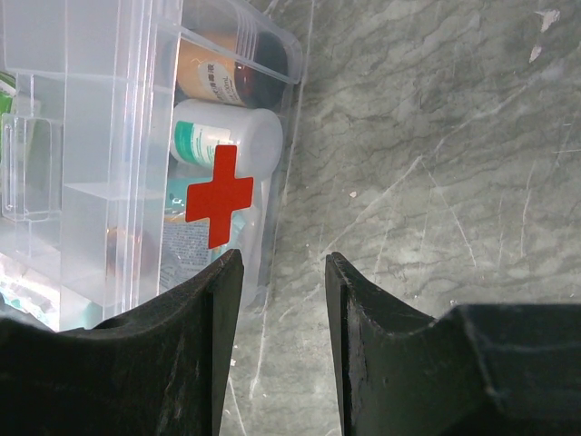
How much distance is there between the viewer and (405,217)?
213 millimetres

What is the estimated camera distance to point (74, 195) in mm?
147

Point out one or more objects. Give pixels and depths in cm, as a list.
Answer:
- green label (227, 136): 20.9 cm
- amber bottle (233, 77): 20.6 cm
- red cross (218, 195): 19.4 cm

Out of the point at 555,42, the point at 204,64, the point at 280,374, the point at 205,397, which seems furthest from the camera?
the point at 280,374

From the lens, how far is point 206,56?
0.21m

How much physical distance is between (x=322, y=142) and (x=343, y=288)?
0.487 feet

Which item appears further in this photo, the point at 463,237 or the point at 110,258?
the point at 463,237

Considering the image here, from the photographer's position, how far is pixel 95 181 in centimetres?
14.0

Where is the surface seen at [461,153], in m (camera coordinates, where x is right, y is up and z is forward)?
(0.090, 0.034, 0.195)

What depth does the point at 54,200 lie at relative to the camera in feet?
0.59

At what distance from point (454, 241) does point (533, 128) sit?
7.0cm

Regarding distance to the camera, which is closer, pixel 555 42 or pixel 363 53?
pixel 555 42

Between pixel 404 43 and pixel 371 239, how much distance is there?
4.58 inches

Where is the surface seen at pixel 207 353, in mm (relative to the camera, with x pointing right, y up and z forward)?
(-23, -35, 90)

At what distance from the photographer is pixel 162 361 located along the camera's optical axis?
0.06m

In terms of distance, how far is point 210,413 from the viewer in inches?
3.66

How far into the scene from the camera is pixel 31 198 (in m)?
0.18

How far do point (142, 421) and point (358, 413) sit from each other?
41mm
